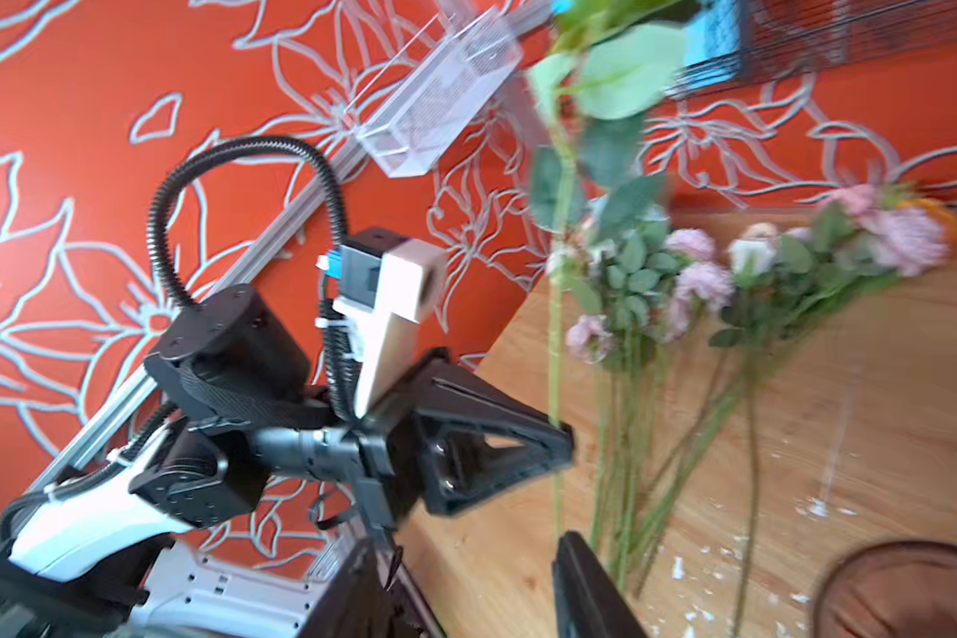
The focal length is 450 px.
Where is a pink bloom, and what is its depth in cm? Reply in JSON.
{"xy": [912, 249], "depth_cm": 43.3}
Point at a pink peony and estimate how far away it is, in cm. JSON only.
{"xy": [703, 279], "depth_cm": 59.5}
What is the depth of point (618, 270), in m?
0.661
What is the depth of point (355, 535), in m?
0.801
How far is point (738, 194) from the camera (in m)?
0.717
